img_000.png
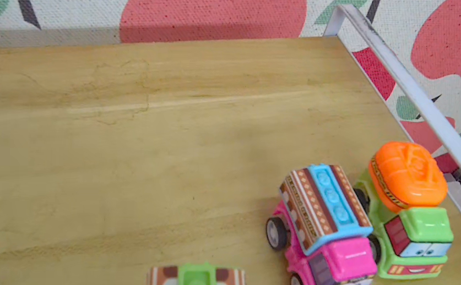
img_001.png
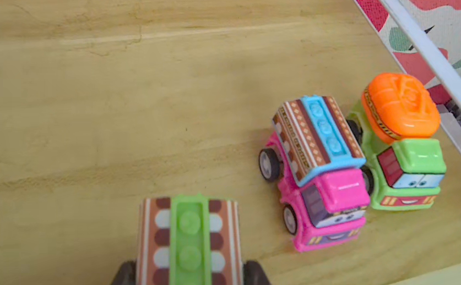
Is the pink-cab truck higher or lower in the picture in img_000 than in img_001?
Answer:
lower
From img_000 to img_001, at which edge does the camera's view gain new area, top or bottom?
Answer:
bottom
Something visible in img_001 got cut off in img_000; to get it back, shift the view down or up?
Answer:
down
